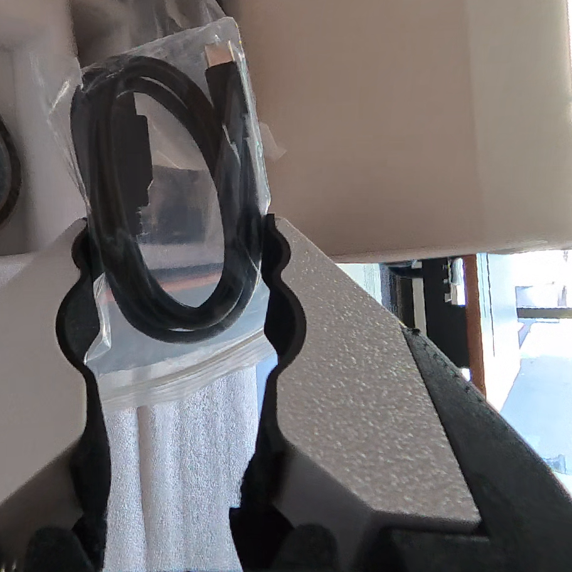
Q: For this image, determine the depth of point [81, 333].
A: 9.7 cm
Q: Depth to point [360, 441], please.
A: 7.7 cm
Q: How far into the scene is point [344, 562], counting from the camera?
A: 7.2 cm
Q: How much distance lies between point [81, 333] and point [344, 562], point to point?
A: 6.1 cm
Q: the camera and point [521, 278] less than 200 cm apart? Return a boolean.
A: false
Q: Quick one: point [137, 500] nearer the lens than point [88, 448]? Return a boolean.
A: false
